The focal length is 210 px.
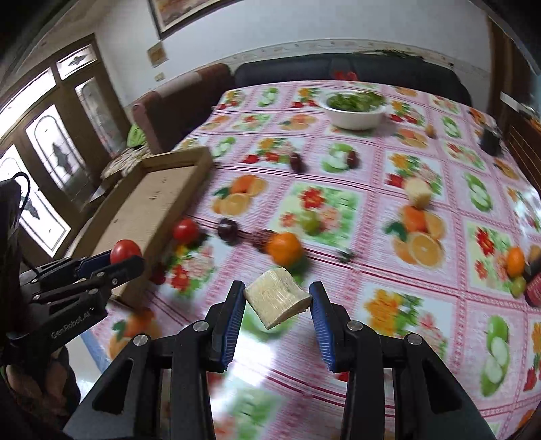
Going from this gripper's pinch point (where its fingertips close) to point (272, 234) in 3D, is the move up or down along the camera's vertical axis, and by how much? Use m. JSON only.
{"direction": "up", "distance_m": 0.032}

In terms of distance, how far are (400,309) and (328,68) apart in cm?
152.0

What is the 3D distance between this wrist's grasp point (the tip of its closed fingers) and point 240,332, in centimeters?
7.6

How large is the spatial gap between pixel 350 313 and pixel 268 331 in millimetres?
74

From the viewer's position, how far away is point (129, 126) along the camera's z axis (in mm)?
2361

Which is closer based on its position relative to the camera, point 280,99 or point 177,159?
point 177,159

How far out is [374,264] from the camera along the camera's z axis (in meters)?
0.187

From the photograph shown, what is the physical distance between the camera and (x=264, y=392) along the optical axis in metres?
0.129

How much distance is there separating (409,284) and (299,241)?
0.385ft

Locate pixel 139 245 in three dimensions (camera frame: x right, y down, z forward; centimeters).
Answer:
(-20.4, 2.2, 26.4)

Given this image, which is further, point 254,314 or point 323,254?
point 323,254

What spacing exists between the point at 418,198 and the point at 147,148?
90.54 inches

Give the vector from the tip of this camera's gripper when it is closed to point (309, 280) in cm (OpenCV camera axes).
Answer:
(3.2, 1.1, 6.3)

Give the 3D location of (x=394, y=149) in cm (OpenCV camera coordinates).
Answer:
(20.7, -14.1, 29.9)

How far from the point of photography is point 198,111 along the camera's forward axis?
4.452ft

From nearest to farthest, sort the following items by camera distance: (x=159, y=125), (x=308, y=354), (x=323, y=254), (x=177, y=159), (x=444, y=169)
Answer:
(x=308, y=354), (x=323, y=254), (x=444, y=169), (x=177, y=159), (x=159, y=125)

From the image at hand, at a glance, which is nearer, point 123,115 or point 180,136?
point 180,136

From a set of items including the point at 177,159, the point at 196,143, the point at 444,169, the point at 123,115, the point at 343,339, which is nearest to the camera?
the point at 343,339

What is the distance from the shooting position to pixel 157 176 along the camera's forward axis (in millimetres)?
384

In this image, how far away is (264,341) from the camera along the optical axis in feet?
0.528

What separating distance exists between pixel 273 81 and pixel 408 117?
51.59 inches

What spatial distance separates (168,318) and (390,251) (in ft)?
0.804

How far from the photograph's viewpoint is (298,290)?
0.364 feet

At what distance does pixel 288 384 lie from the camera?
132 mm

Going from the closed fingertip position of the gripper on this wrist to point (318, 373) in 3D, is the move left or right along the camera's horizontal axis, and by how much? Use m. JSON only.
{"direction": "right", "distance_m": 0.033}

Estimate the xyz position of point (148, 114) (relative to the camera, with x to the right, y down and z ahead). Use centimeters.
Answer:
(-81.5, -74.9, 100.2)

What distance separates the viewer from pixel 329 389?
0.123 metres
